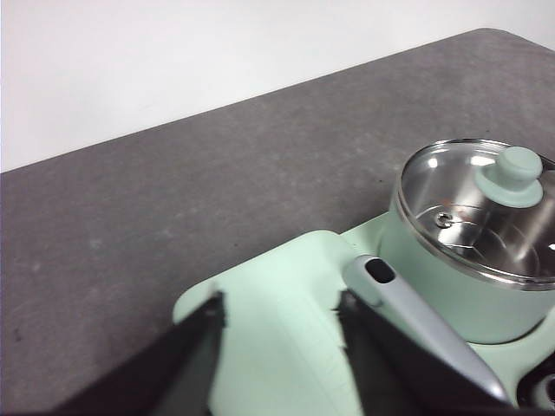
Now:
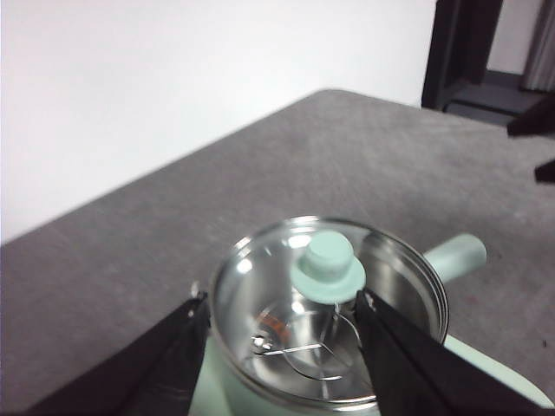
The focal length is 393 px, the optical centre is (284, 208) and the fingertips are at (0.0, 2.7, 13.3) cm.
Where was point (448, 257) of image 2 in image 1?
out of view
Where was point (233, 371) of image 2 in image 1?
[413, 231]
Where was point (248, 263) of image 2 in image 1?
[434, 160]
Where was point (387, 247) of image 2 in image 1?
out of view
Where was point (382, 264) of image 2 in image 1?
[549, 199]
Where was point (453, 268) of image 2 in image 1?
out of view
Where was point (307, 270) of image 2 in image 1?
[491, 176]
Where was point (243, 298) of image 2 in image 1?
[422, 188]
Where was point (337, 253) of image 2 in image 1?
[529, 166]
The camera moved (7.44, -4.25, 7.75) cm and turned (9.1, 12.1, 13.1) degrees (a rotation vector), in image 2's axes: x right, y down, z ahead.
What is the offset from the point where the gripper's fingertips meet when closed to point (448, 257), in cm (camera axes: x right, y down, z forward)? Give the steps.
Same point in image 1: out of view, so can't triangulate
Estimated depth ≈ 33.2 cm
Right of the camera = (x - centre x) × depth / focal length = (448 - 284) × 33.2 / 393 = 13.9 cm
Down from the camera = (y - centre y) × depth / focal length = (257 - 208) × 33.2 / 393 = 4.1 cm
From the fingertips = (right, down, depth) - fingertips = (13.9, 4.1, 33.2) - (0.0, 2.7, 13.3) = (13.9, 1.4, 19.9) cm
Between the fingers? no
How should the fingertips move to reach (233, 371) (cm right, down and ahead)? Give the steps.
Same point in image 1: (413, 231)
Lens distortion: small
With the camera's turn undone = (413, 231) rotated by (-9.1, -12.1, -13.1) degrees = (336, 272)
Shift in x = 336 - 233 = 103 px
Pixels from centre = 336 - 284 = 52 px
Depth = (focal length × move right - pixels from centre × move ahead) / shift = (393 × 7.44 - 52 × 7.75) / 103 = (2923.92 - 403) / 103 = 2520.92 / 103 = 24.5 cm
Right of the camera = (x - centre x) × depth / focal length = (233 - 284) × 24.5 / 393 = -3.2 cm
Down from the camera = (y - centre y) × depth / focal length = (371 - 208) × 24.5 / 393 = 10.2 cm
From the fingertips = (right, down, depth) - fingertips = (-3.2, 10.2, 24.5) - (0.0, 2.7, 13.3) = (-3.2, 7.5, 11.2) cm
Between the fingers? no
